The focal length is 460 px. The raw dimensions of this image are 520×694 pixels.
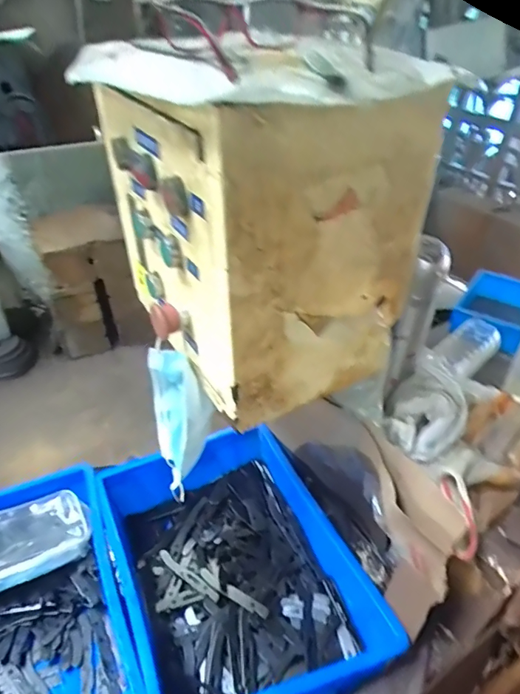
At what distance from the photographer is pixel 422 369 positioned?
623mm

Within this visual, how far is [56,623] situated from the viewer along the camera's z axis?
2.150 feet

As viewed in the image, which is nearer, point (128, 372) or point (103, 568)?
point (103, 568)

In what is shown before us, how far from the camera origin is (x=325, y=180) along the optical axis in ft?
1.102

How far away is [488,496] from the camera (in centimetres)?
51.3

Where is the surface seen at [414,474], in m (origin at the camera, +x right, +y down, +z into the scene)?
(0.168, 0.138, 0.493)

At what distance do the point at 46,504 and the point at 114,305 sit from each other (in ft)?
4.996

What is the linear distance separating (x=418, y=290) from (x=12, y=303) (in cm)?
256.3

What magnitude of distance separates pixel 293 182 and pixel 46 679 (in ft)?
2.313

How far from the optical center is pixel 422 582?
1.686ft

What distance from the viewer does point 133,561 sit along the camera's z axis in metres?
0.722

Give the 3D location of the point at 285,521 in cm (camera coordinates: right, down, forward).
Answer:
(4.1, 28.3, 73.5)

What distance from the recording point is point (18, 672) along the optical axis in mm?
610

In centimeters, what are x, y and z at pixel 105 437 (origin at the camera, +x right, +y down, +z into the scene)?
(-58.5, 34.1, 172.1)

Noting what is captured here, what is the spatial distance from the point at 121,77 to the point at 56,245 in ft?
7.217

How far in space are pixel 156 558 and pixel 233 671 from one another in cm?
19.9

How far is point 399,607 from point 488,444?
22.5 centimetres

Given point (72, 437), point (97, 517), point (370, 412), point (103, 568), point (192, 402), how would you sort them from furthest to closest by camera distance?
1. point (72, 437)
2. point (97, 517)
3. point (103, 568)
4. point (370, 412)
5. point (192, 402)

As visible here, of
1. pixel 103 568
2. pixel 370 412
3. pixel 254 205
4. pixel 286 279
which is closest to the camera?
pixel 254 205

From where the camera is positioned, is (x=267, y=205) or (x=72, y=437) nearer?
(x=267, y=205)

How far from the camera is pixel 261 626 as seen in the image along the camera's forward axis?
62.1cm

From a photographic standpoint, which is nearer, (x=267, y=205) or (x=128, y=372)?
(x=267, y=205)

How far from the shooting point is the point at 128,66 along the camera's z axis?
1.356 feet
